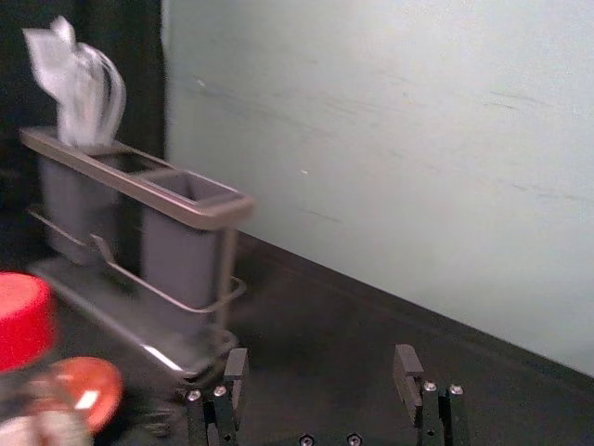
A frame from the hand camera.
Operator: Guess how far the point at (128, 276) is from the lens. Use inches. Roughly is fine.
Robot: approx. 12 in
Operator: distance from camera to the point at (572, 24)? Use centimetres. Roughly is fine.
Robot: approx. 56 cm
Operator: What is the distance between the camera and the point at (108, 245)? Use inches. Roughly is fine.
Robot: approx. 15 in
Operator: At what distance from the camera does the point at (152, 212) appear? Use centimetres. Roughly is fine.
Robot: approx. 28 cm
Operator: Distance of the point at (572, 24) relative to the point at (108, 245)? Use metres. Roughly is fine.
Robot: approx. 0.72 m
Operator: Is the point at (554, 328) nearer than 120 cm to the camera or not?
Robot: yep
